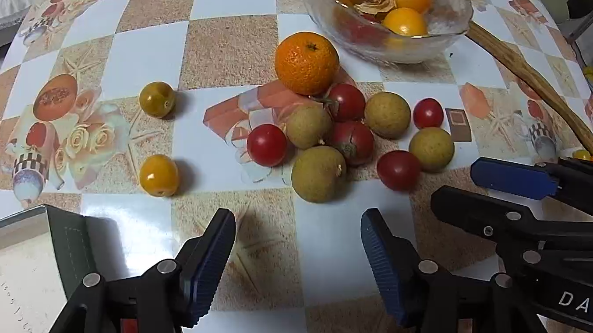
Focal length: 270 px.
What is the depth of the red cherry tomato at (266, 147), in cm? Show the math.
Actual span ≈ 2.1 cm
Edge pixels: (266, 124), (266, 166)
Apparent span = 166 − 124 = 42 px
Distance from the camera = focal length × actual span ÷ apparent span = 270 × 2.1 ÷ 42 = 13.5 cm
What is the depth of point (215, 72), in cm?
16.2
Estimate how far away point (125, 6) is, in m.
0.18
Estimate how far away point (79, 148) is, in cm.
13.5
